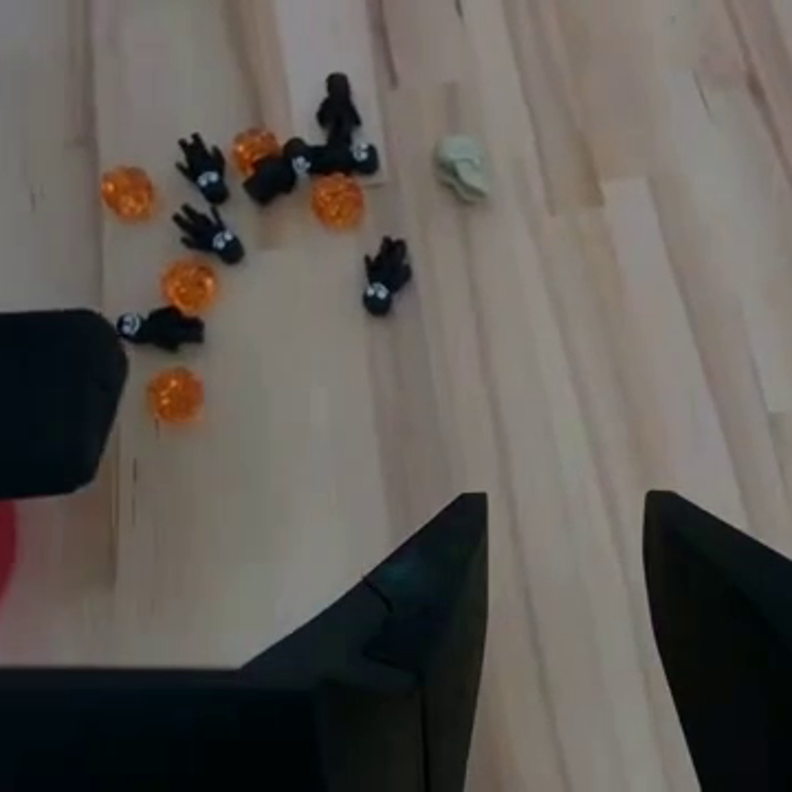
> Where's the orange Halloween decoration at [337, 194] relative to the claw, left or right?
I'd say left.
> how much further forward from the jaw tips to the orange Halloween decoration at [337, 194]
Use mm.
248 mm.
